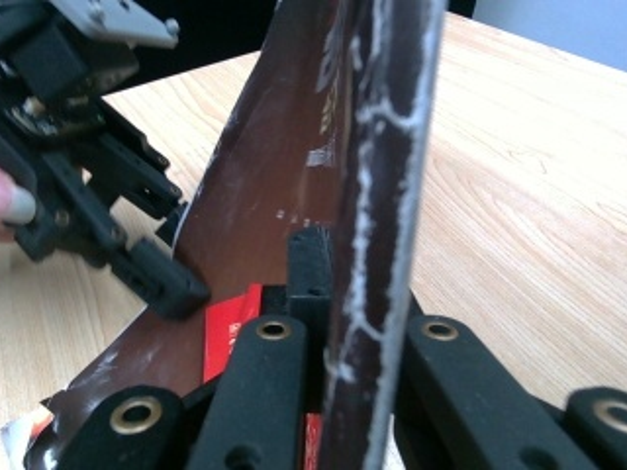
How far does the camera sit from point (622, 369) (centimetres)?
19.6 cm
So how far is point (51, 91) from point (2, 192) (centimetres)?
4.4 cm
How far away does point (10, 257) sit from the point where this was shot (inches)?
10.1 in
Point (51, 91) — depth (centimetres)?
16.1 cm
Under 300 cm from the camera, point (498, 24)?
Yes
